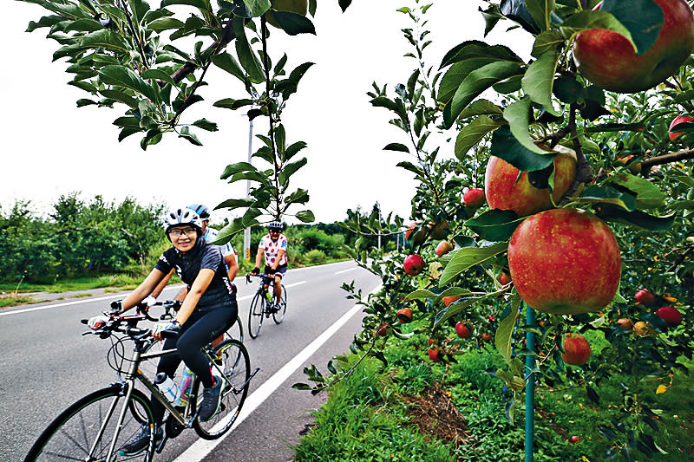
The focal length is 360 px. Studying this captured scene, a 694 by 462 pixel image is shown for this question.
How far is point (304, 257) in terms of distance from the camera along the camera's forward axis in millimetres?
20750

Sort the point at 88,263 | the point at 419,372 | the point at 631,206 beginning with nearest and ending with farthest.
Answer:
the point at 631,206
the point at 419,372
the point at 88,263

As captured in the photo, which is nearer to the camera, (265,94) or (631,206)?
(631,206)

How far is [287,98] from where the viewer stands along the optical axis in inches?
28.2

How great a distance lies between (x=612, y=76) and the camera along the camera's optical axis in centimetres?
48

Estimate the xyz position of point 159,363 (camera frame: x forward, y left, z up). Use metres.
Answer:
(2.70, 1.42, -1.01)

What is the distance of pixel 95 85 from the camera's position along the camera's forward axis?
1.01m

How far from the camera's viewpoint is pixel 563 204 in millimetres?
578

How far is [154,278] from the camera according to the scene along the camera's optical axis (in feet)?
9.27

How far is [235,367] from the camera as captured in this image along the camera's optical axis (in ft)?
11.2

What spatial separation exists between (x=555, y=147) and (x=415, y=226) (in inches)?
42.5

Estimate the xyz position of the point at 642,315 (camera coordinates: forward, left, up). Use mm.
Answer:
(1494, -1239, -357)

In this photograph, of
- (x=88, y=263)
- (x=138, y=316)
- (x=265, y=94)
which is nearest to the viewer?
(x=265, y=94)

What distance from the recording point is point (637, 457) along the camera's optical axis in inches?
81.9

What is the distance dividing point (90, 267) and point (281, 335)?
9.42 m

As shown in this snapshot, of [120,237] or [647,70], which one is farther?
[120,237]

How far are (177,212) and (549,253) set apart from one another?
276 centimetres

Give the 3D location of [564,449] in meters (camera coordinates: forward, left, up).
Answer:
(2.43, -1.48, -1.49)

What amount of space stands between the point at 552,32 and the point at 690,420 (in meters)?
3.81

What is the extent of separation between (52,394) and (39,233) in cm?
965

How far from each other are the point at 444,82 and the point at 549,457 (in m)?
2.69

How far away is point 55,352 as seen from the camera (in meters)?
4.46

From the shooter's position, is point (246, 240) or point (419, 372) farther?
point (246, 240)
